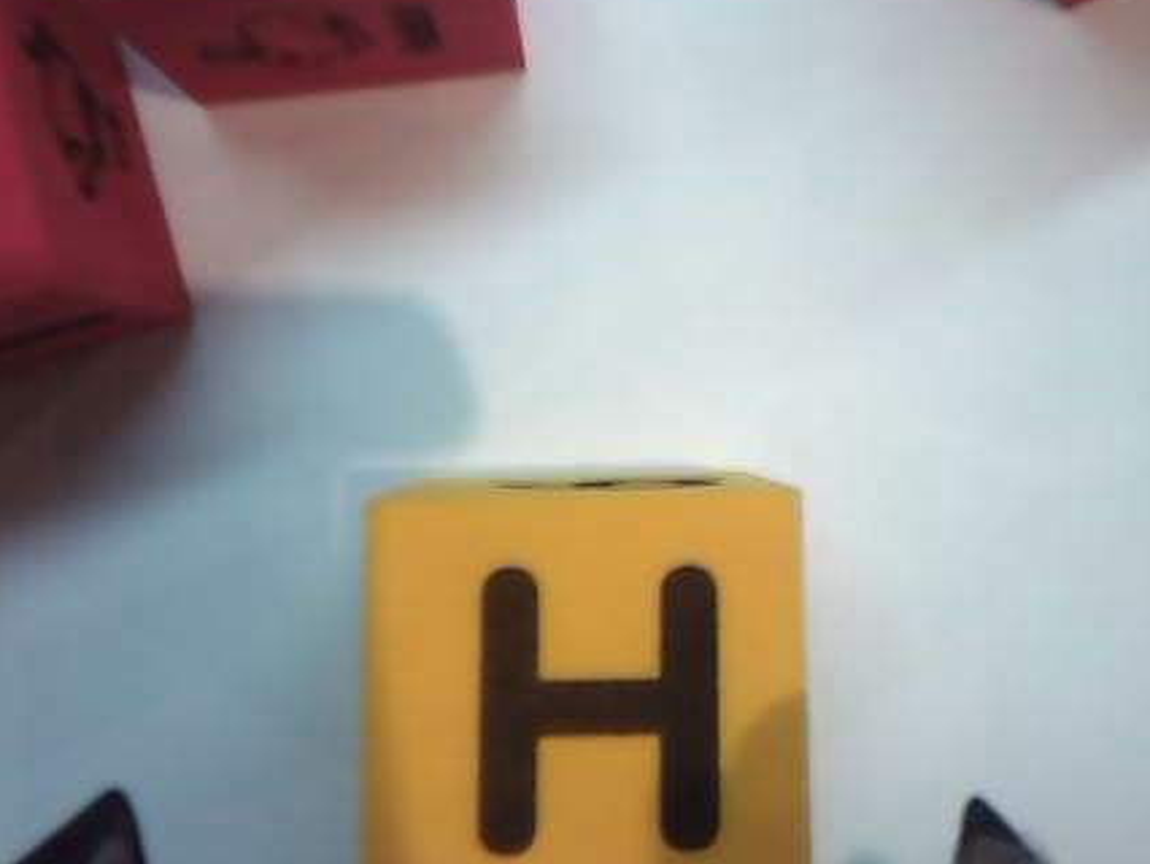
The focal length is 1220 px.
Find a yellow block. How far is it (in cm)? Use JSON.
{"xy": [589, 670], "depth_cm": 13.5}
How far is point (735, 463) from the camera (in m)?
0.19
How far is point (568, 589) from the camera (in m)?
0.14
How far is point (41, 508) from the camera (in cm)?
18.3
